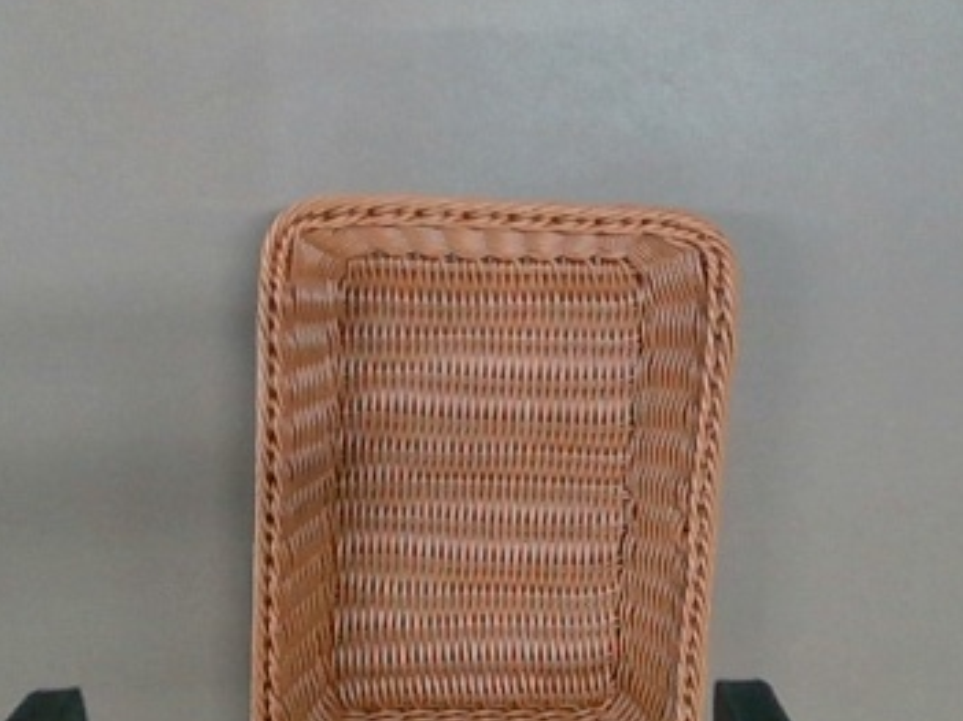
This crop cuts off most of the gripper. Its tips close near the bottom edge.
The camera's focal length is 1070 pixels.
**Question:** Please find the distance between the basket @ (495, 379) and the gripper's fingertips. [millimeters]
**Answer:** 437 millimeters

